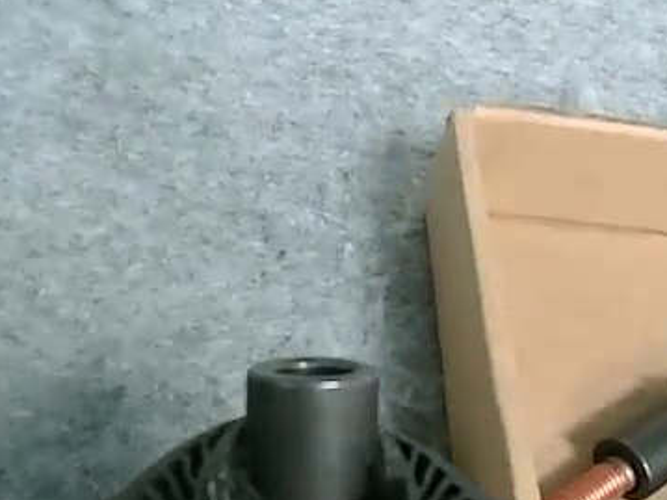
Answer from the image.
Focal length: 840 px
> How far does the camera sit from the surface at [554, 445]? Reply in plain English.
I'd say 21.0 centimeters.
> How far does the camera sit from the surface at [2, 268]? Reply in plain English.
I'd say 21.6 centimeters.
> How far does the camera sit from the surface at [88, 339]? Reply in plain English.
I'd say 20.7 centimeters.
> How far does the camera sit from the surface at [649, 302]? Reply in plain English.
I'd say 24.9 centimeters.
> How far does the camera sit from the surface at [183, 41]? Reply in plain English.
I'd say 29.0 centimeters.
